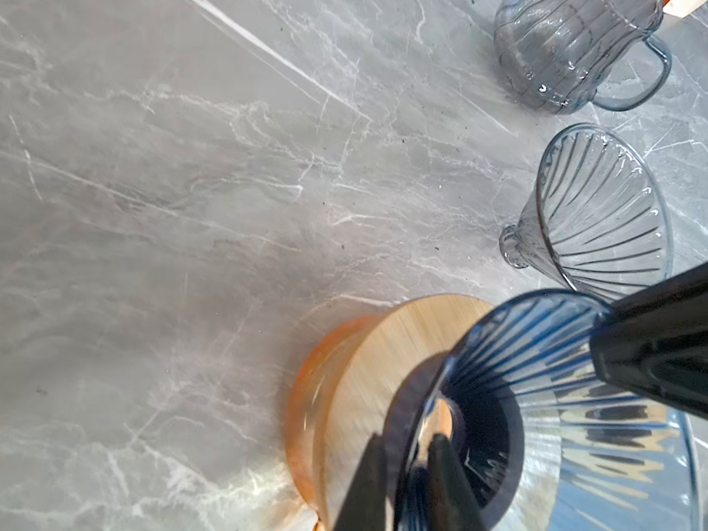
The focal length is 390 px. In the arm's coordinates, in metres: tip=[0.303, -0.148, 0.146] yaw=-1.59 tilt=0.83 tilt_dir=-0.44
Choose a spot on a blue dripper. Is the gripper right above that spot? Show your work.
Blue dripper: pixel (559, 437)
Spot straight below the gripper: (404, 460)
Error right in the picture ≈ 0.072 m
Error up in the picture ≈ -0.005 m, after correcting for the viewing angle (in raw pixels, the point is above the landing spot)
Picture right, in the arm's axes = (cos(yaw), sin(yaw)) = (cos(-1.59), sin(-1.59)) = (-0.019, -1.000)
Picture up, in the arm's axes = (-sin(yaw), cos(yaw)) = (1.000, -0.019)
Move = error right * picture right + error up * picture up = 0.072 * (-0.019, -1.000) + (-0.005) * (1.000, -0.019) = (-0.006, -0.072) m
New position = tip + move = (0.303, -0.148) + (-0.006, -0.072) = (0.297, -0.220) m
Length of the move = sqrt((-0.006)^2 + (-0.072)^2) = 0.072 m
Lined up (within 0.02 m)? 0.072 >= 0.02, so no
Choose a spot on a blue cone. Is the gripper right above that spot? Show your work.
Blue cone: pixel (528, 370)
Spot straight below the gripper: (404, 460)
Error right in the picture ≈ 0.055 m
Error up in the picture ≈ 0.017 m
Picture right, in the arm's axes = (cos(yaw), sin(yaw)) = (cos(-1.59), sin(-1.59)) = (-0.019, -1.000)
Picture up, in the arm's axes = (-sin(yaw), cos(yaw)) = (1.000, -0.019)
Move = error right * picture right + error up * picture up = 0.055 * (-0.019, -1.000) + 0.017 * (1.000, -0.019) = (0.016, -0.055) m
New position = tip + move = (0.303, -0.148) + (0.016, -0.055) = (0.319, -0.203) m
Length of the move = sqrt(0.016^2 + (-0.055)^2) = 0.057 m
Lined up (within 0.02 m)? 0.057 >= 0.02, so no
